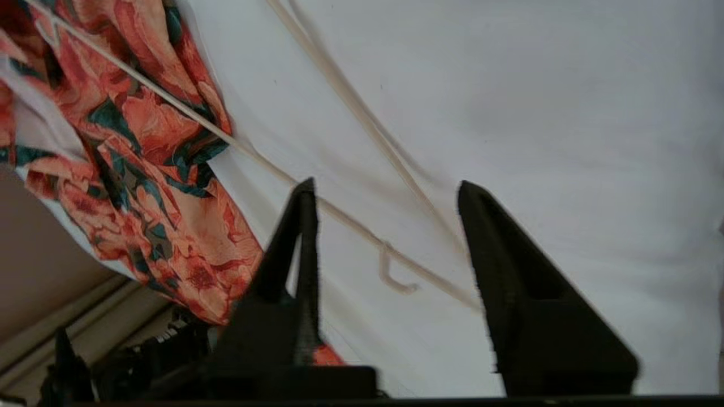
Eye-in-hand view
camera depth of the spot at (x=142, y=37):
0.24 meters
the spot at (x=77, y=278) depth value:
1.38 meters
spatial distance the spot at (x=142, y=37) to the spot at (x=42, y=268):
1.51 meters
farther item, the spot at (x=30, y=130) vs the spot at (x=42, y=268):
the spot at (x=42, y=268)
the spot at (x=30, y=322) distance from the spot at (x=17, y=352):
0.10 meters
